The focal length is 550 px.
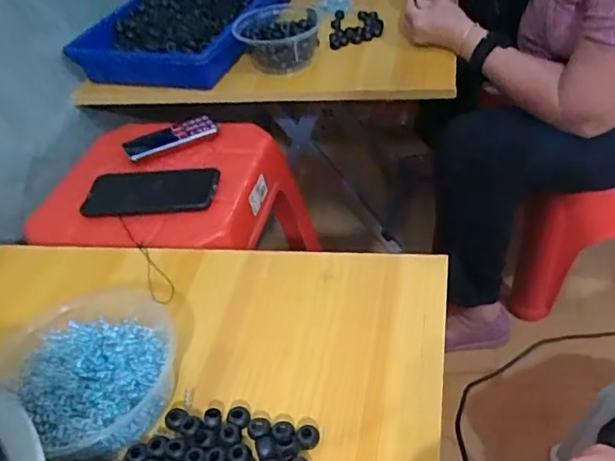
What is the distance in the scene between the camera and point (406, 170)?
1.245 meters

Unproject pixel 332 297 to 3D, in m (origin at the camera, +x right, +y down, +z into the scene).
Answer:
(0.025, 0.063, 0.506)

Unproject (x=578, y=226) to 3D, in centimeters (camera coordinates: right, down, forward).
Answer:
(44.4, -0.5, 86.2)

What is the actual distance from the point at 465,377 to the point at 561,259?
0.884 feet

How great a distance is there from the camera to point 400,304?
0.487m

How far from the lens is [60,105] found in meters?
0.870

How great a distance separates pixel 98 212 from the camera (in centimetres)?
69.0

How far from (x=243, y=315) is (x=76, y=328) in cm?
13.7

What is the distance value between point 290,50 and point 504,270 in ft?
1.665

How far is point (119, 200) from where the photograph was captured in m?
0.690

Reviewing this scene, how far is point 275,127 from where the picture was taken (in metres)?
1.040

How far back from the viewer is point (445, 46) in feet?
2.560

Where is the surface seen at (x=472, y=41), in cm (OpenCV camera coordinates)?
(22.8, -25.6, 76.0)

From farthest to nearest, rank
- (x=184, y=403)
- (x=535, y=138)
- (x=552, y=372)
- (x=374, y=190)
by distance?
(x=374, y=190) > (x=552, y=372) > (x=535, y=138) > (x=184, y=403)

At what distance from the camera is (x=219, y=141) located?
2.511 ft

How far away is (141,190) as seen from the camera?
69.4 cm

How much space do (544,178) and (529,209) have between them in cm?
6.9

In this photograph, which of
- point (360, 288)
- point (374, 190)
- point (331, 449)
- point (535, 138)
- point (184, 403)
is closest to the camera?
point (331, 449)

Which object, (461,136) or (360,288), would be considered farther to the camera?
(461,136)

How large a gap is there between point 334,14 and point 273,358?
2.027ft

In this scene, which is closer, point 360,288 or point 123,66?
point 360,288

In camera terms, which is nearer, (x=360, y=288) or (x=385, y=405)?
(x=385, y=405)

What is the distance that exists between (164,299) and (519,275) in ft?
2.140
